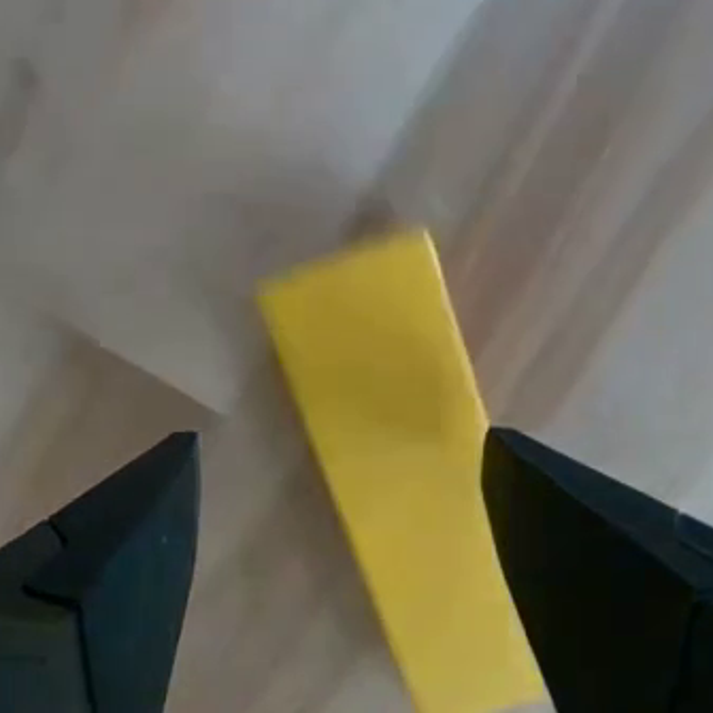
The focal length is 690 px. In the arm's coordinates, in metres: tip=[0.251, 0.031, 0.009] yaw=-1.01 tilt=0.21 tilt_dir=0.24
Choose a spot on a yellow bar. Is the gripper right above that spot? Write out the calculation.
Yellow bar: at (394, 452)
Spot straight below the gripper: (343, 445)
Offset right in the picture ≈ 0.008 m
Offset up in the picture ≈ -0.002 m
Picture right, in the arm's axes = (cos(yaw), sin(yaw)) = (cos(-1.01), sin(-1.01)) = (0.532, -0.847)
Picture up, in the arm's axes = (-sin(yaw), cos(yaw)) = (0.847, 0.532)
Move = offset right · picture right + offset up · picture up = 0.008 · (0.532, -0.847) + (-0.002) · (0.847, 0.532) = (0.003, -0.008) m
Target = tip + move = (0.251, 0.031) + (0.003, -0.008) = (0.254, 0.023) m
Length of the move = √(0.003² + (-0.008)²) = 0.009 m
Lined up (within 0.02 m)? 0.009 < 0.02, so yes
